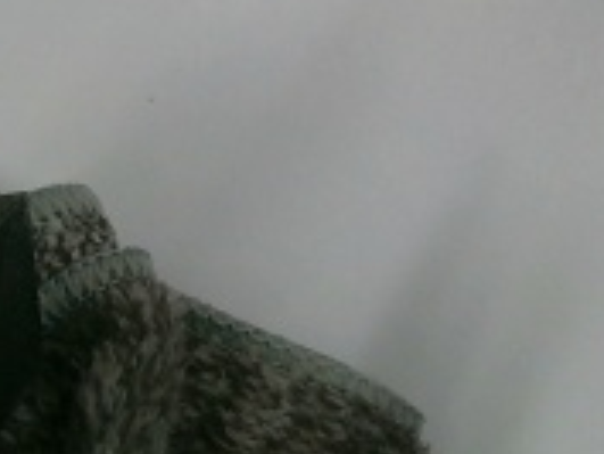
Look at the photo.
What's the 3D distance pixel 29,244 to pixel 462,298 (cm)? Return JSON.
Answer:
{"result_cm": 11.2}
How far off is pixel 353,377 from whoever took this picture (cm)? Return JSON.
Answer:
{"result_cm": 13.9}
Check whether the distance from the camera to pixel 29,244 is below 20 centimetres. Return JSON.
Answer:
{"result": true}
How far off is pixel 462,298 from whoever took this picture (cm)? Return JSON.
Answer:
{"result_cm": 17.5}
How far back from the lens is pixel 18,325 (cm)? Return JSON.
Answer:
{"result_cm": 8.7}
